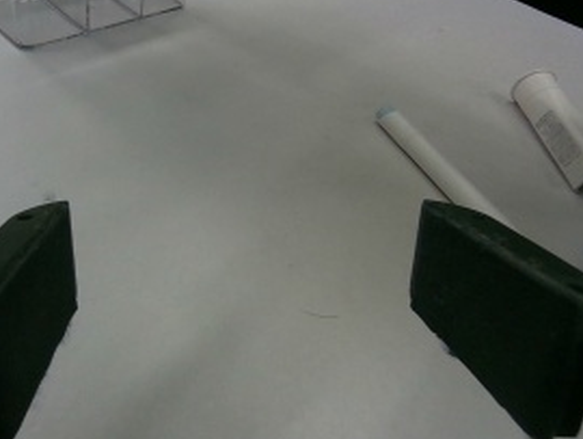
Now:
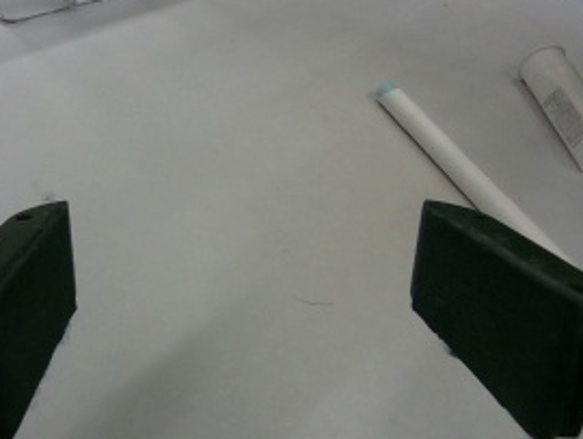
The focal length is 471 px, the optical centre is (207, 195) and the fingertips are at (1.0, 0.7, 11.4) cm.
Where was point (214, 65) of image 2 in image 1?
[221, 88]
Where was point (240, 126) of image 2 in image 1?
[245, 145]
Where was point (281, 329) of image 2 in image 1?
[287, 339]
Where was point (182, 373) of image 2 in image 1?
[188, 377]
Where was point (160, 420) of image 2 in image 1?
[170, 424]
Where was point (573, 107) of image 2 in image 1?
[564, 128]
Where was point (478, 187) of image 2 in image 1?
[473, 203]
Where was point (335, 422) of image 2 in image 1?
[342, 429]
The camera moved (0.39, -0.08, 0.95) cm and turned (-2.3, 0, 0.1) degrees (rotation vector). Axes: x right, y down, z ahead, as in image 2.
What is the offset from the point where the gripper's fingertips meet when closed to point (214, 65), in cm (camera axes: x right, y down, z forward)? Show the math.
Same point in image 1: (221, 88)
Lens distortion: small
With the camera's turn undone = (221, 88) rotated by (2.3, 0, -0.1) degrees = (221, 68)
Shift in x = 221 - 214 = 7 px, too small to triangulate
Estimated depth ≈ 25.9 cm
Right of the camera = (x - centre x) × depth / focal length = (214 - 207) × 25.9 / 471 = 0.4 cm
Down from the camera = (y - centre y) × depth / focal length = (65 - 195) × 25.9 / 471 = -7.1 cm
Offset = (right, down, depth) - fingertips = (0.4, -7.1, 25.9) - (1.0, 0.7, 11.4) = (-0.6, -7.8, 14.5) cm
Would the fingertips close on that exact spot? no
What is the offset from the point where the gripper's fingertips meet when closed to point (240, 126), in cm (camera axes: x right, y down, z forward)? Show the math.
Same point in image 1: (245, 145)
Lens distortion: small
With the camera's turn undone = (245, 145) rotated by (2.3, 0, -0.1) degrees = (245, 126)
Shift in x = 245 - 240 = 5 px, too small to triangulate
Estimated depth ≈ 22.8 cm
Right of the camera = (x - centre x) × depth / focal length = (240 - 207) × 22.8 / 471 = 1.6 cm
Down from the camera = (y - centre y) × depth / focal length = (126 - 195) × 22.8 / 471 = -3.3 cm
Offset = (right, down, depth) - fingertips = (1.6, -3.3, 22.8) - (1.0, 0.7, 11.4) = (0.6, -4.0, 11.4) cm
Would the fingertips close on that exact spot? no
